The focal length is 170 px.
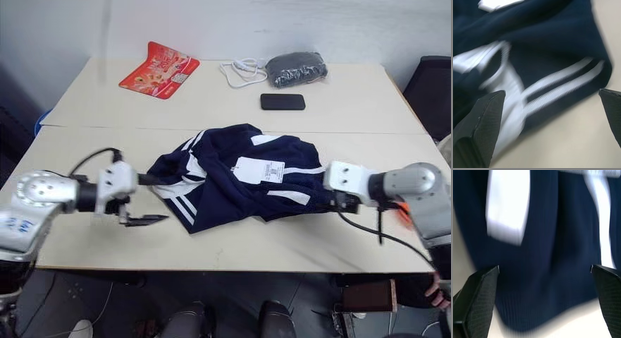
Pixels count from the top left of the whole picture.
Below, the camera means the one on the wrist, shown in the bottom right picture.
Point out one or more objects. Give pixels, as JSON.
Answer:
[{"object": "navy fabric", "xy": [543, 281]}]

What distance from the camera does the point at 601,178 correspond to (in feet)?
0.477

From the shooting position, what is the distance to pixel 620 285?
71mm

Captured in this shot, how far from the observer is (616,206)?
161mm

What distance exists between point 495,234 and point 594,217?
91 millimetres

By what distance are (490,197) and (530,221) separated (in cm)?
2.9

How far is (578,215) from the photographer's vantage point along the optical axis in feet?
0.432

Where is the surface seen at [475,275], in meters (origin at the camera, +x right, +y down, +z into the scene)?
(-0.030, 0.010, 0.079)

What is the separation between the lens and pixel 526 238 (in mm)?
107

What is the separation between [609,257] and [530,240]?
0.285 feet

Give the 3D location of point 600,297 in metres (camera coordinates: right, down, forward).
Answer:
(0.035, 0.024, 0.092)

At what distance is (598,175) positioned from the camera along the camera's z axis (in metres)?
0.143

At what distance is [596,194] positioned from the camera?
14.5cm

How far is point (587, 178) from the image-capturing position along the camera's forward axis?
5.42 inches

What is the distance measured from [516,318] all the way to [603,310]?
5.4cm

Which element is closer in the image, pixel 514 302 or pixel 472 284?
pixel 472 284

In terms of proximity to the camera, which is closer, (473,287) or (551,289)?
(473,287)

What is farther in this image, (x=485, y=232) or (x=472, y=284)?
(x=485, y=232)
